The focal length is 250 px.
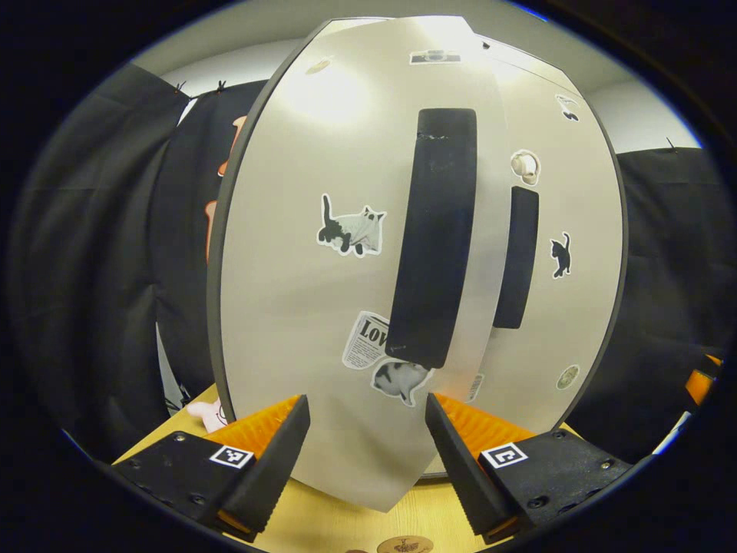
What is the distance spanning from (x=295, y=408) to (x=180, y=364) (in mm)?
963

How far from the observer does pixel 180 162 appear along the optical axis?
601 millimetres

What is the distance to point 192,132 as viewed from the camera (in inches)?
23.31

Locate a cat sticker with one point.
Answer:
(350, 229)

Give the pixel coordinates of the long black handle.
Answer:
(434, 238)

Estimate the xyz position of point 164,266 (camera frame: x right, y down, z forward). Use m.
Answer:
(-0.713, -0.043, 0.640)

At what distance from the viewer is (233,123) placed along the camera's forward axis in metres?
0.621

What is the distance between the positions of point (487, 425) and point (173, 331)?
991mm

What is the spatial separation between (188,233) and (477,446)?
91.7 centimetres

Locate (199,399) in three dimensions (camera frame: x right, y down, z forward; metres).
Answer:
(-0.484, 0.393, 0.491)

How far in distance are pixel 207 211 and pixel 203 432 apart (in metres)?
0.730

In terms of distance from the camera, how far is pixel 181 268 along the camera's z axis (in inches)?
26.28

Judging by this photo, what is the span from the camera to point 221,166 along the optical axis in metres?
0.639

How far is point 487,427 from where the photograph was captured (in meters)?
0.086

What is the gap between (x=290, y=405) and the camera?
119mm

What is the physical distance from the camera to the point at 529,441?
2.32 inches
